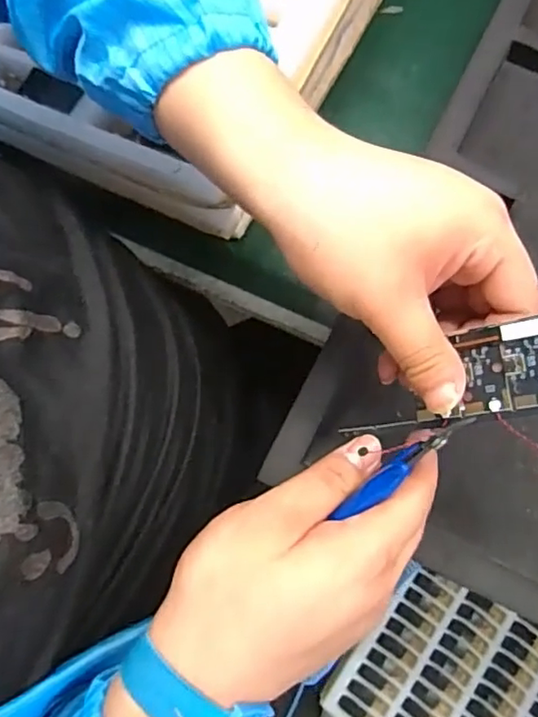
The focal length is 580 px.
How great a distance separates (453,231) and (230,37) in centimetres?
11.4

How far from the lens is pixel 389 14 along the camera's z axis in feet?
1.46

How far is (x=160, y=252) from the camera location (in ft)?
1.40

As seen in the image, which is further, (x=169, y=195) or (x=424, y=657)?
(x=424, y=657)

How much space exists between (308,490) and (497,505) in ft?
0.55

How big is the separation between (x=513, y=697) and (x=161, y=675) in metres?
0.81

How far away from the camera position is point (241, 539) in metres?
0.24

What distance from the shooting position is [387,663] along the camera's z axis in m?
0.87

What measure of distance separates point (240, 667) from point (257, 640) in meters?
0.01

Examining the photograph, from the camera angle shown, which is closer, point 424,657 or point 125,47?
point 125,47

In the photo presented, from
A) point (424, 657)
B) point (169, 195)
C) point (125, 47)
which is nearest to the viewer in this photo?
point (125, 47)

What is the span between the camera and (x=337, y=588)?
23.5cm

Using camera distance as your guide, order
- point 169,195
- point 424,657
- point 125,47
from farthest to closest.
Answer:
point 424,657 → point 169,195 → point 125,47

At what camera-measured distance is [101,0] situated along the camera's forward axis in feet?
0.73

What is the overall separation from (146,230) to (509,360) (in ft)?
0.93

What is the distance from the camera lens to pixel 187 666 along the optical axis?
0.782 feet

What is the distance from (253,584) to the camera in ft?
0.77

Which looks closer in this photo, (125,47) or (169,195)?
(125,47)

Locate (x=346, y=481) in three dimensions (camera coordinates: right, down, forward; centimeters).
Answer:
(3.7, 5.5, 26.3)

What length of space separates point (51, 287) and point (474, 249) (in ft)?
0.68

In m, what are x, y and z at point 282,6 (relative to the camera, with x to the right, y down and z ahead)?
(0.010, -0.209, 0.340)

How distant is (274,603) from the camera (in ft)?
0.76

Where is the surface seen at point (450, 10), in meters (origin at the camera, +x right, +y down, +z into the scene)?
(0.144, -0.273, 0.430)
